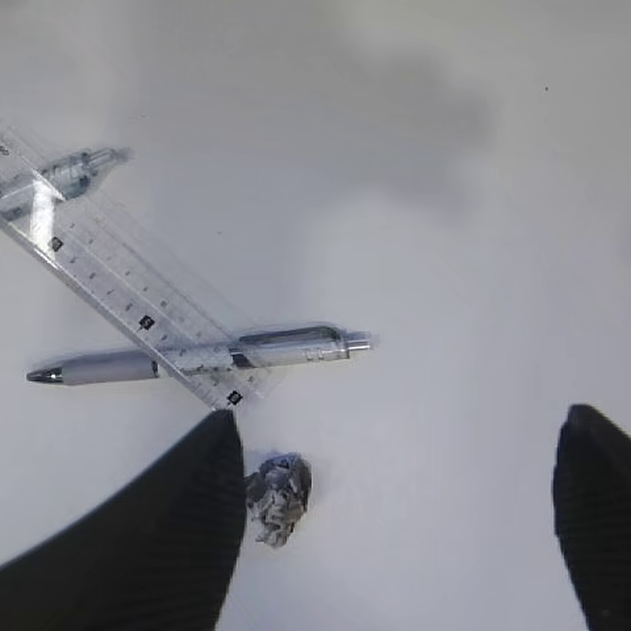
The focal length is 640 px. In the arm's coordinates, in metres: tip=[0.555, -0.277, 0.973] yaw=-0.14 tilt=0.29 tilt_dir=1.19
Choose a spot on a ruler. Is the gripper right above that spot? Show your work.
Ruler: at (75, 235)
Where the gripper would land: (360, 289)
Offset right in the image: about -0.123 m
Offset up in the image: about 0.026 m
Image right, in the arm's axes = (cos(yaw), sin(yaw)) = (cos(-0.14), sin(-0.14)) = (0.990, -0.140)
Image up, in the arm's axes = (-sin(yaw), cos(yaw)) = (0.140, 0.990)
Move = offset right * image right + offset up * image up = -0.123 * (0.990, -0.140) + 0.026 * (0.140, 0.990) = (-0.118, 0.043) m
Target = tip + move = (0.555, -0.277) + (-0.118, 0.043) = (0.437, -0.234) m
Distance to move = sqrt((-0.118)^2 + 0.043^2) = 0.126 m
Lined up (within 0.02 m)? 0.126 >= 0.02, so no
